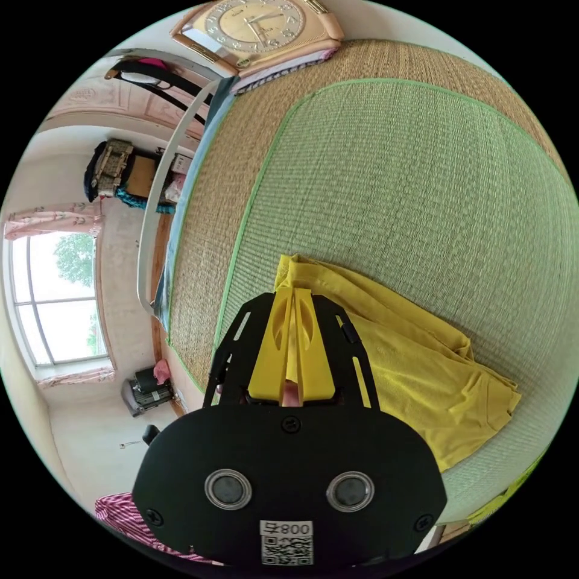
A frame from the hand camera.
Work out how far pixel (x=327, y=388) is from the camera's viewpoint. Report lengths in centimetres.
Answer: 6.1 centimetres
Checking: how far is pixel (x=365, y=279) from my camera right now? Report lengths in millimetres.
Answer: 140 millimetres
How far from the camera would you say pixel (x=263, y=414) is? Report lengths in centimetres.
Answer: 4.6 centimetres
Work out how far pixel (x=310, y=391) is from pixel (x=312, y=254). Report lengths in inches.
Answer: 5.4 inches
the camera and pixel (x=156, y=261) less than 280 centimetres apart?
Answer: yes
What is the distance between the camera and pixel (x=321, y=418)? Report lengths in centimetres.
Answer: 4.6 centimetres
